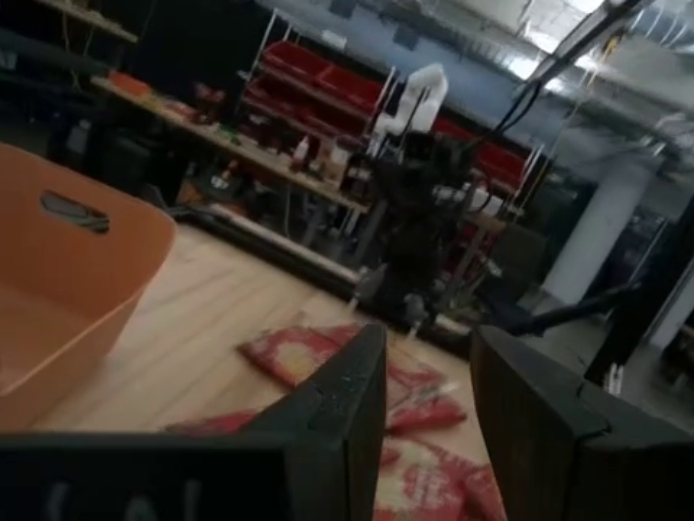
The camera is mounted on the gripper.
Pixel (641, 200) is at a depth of 189.1 in.
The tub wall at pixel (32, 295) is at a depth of 16.6 in.
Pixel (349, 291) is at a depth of 31.0 in.
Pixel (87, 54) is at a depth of 139.4 in.
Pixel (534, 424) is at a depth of 2.6 in.
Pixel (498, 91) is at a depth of 189.0 in.
